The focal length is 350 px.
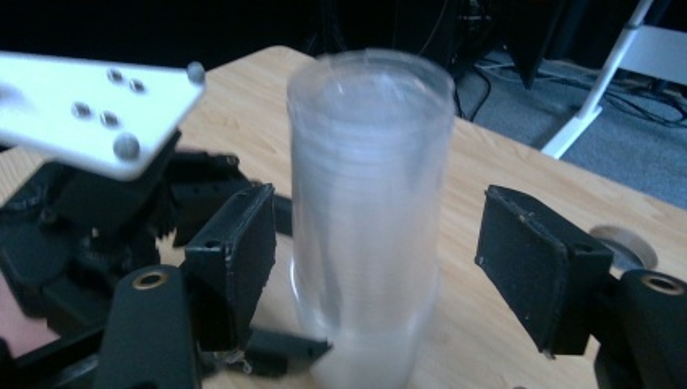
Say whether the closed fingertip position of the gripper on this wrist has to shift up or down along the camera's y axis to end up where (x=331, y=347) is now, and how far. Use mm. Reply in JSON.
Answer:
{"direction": "down", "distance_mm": 58}

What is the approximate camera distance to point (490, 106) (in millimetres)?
1626

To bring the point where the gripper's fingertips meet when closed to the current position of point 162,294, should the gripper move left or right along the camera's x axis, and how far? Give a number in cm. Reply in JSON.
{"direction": "left", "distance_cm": 4.0}

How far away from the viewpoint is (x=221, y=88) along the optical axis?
498 millimetres

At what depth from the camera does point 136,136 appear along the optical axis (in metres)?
0.104

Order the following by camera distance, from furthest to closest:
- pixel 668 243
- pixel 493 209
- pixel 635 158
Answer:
pixel 635 158, pixel 668 243, pixel 493 209

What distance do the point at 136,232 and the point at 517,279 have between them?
0.453 ft

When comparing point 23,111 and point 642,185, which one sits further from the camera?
point 642,185

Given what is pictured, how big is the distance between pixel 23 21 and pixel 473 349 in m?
1.039

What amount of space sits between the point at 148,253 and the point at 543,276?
5.57 inches

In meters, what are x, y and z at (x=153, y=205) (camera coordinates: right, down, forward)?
(-0.084, 0.005, 0.155)

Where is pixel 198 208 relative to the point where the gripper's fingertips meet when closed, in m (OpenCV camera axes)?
(-0.079, 0.000, 0.059)

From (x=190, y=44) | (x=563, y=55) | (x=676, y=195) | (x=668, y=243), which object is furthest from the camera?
(x=563, y=55)

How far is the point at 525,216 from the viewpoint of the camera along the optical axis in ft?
0.254

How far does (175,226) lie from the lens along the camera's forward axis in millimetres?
170

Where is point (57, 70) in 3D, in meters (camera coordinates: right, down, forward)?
(-0.089, -0.038, 0.108)

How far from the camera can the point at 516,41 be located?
5.492 ft

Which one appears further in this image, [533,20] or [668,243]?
[533,20]

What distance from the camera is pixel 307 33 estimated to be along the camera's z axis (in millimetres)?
1525

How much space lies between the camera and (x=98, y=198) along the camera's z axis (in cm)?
11.8

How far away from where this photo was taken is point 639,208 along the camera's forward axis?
32.5cm

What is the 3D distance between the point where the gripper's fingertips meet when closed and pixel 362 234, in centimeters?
1.0

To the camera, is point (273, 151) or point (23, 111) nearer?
point (23, 111)

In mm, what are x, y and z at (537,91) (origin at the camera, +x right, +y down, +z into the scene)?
(950, -502, 1715)

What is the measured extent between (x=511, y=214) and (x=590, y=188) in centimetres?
33.5

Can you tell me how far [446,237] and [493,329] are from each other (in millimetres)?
84
